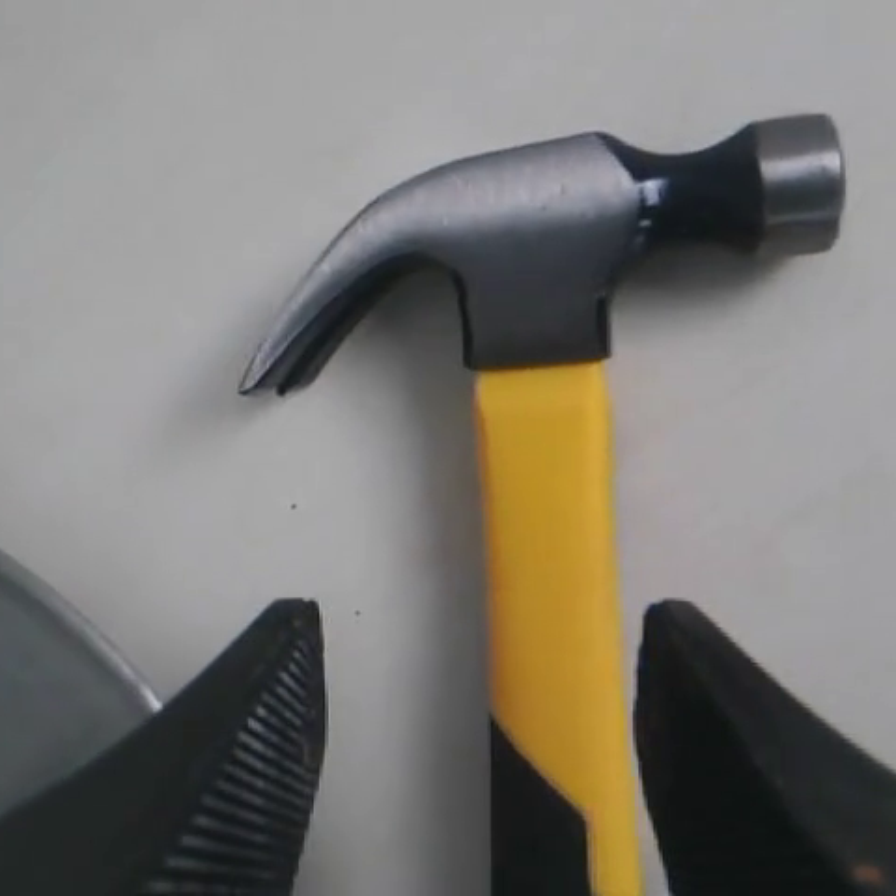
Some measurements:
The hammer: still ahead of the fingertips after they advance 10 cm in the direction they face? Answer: no
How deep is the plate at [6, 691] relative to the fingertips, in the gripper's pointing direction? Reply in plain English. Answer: Roughly 7.7 cm ahead of the tips.
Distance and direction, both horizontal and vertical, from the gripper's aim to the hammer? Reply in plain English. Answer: Move the gripper 1.1 cm right and 4.7 cm up.
